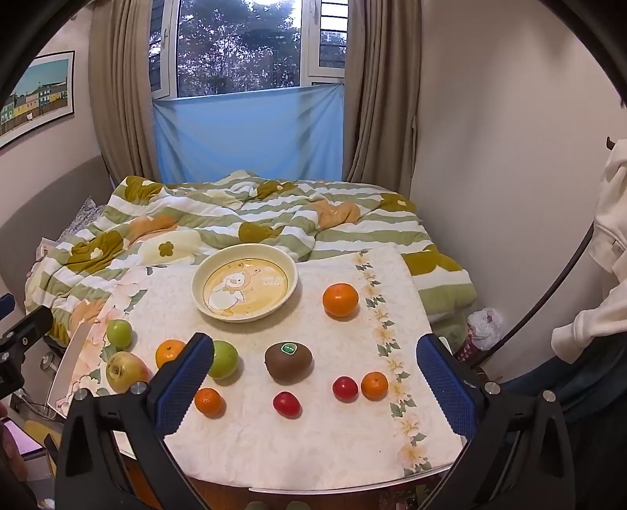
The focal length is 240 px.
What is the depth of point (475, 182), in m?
0.768
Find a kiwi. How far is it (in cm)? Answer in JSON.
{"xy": [288, 362], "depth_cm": 29.1}
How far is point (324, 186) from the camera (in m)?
1.298
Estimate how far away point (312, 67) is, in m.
1.124
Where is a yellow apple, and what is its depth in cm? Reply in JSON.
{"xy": [125, 370], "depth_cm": 23.2}
